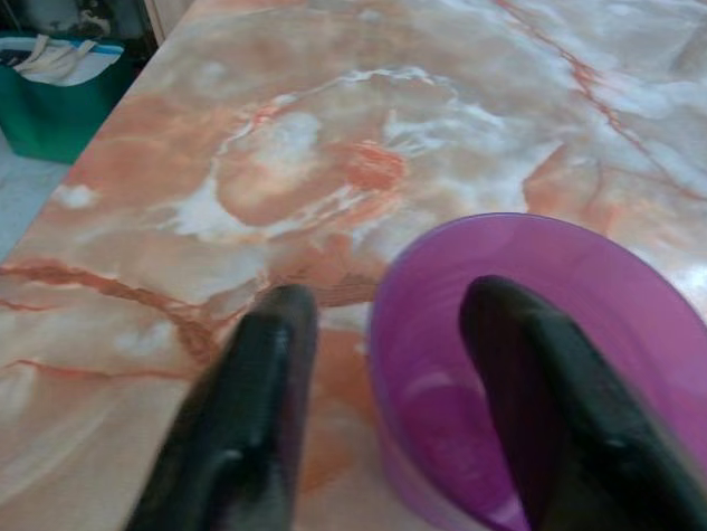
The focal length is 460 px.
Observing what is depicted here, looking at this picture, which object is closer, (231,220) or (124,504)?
(124,504)

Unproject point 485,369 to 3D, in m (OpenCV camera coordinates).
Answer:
(0.028, 0.022, 0.098)

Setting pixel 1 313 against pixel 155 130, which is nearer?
pixel 1 313

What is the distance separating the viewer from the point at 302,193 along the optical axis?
0.778 feet

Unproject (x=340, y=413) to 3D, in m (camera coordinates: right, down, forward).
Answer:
(-0.005, 0.053, 0.162)

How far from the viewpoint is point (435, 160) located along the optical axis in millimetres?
259

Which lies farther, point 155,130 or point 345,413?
point 155,130

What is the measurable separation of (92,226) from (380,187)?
14.2cm

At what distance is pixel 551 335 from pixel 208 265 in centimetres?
16.5

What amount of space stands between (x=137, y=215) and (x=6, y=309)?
0.067 meters

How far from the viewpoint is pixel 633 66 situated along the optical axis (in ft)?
1.133

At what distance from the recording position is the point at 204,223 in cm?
22.2

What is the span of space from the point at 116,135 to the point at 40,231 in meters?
0.077

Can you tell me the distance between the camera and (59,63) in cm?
119.0

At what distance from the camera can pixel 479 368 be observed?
102 millimetres

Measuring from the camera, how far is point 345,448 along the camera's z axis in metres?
0.154

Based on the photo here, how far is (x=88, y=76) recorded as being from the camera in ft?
3.806
